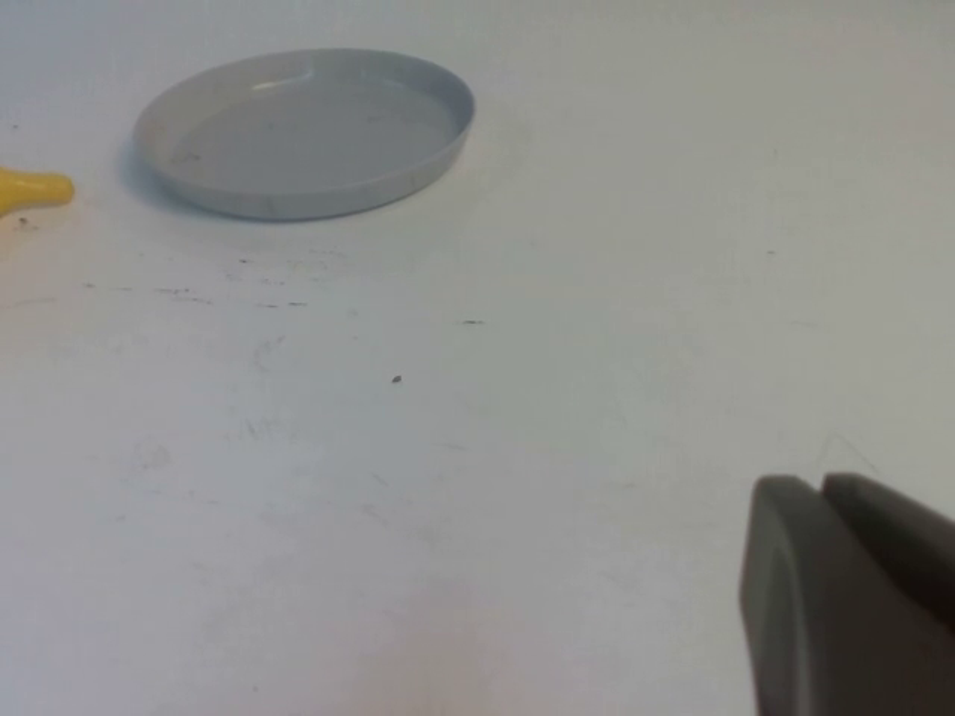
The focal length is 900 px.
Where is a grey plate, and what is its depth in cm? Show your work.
Position in the image: (309, 133)
Opposite edges: (138, 146), (470, 122)
Apparent span = sqrt((470 - 138)^2 + (146 - 122)^2) = 333 px
Physical span: about 17.5 cm
Depth = focal length * physical span / apparent span = 900 * 17.5 / 333 = 47.3 cm
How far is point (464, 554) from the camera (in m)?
0.282
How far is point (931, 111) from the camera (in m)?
0.507
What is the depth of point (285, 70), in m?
0.547
